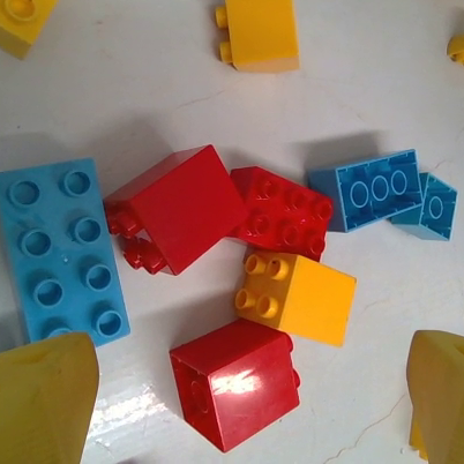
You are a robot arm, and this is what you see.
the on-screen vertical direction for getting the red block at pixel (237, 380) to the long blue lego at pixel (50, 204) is up
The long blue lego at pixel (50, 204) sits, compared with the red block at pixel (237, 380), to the left in the photo.
